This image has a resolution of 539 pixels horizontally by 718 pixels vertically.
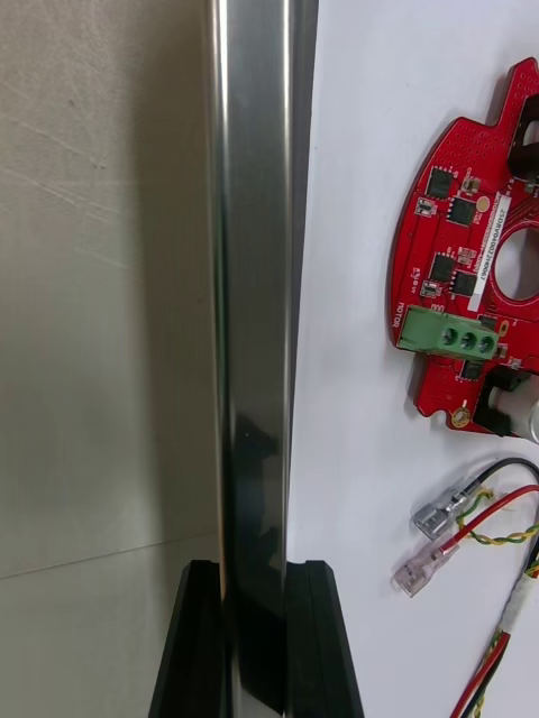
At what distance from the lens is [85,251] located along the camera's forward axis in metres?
0.098

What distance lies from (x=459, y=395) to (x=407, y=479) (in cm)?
3.3

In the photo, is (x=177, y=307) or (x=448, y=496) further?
(x=448, y=496)

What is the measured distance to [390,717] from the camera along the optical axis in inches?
6.89

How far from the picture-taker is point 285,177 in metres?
0.062

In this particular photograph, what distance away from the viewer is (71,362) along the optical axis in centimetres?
10.3

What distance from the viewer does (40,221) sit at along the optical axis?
0.094 metres

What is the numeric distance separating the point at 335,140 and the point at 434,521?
124 mm

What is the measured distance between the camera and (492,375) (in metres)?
0.133

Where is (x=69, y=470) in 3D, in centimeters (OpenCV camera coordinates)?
(-4.7, 2.8, 10.9)

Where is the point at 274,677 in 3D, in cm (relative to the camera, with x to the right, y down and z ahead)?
(0.3, 6.0, 8.2)

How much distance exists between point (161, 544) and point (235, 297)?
8.7 centimetres

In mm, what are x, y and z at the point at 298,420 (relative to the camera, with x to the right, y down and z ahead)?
(11, 17, 126)

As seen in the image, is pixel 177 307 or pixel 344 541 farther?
pixel 344 541

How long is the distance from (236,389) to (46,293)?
5.6 cm

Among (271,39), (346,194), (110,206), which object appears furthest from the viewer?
(346,194)

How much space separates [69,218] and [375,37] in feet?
0.300

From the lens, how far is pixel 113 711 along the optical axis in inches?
5.19

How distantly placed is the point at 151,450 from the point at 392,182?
0.095m

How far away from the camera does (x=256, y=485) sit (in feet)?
0.239

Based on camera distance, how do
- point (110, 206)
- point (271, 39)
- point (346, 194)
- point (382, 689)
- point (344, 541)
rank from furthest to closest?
point (382, 689)
point (344, 541)
point (346, 194)
point (110, 206)
point (271, 39)

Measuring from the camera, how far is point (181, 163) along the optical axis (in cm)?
10.0

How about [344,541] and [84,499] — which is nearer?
[84,499]
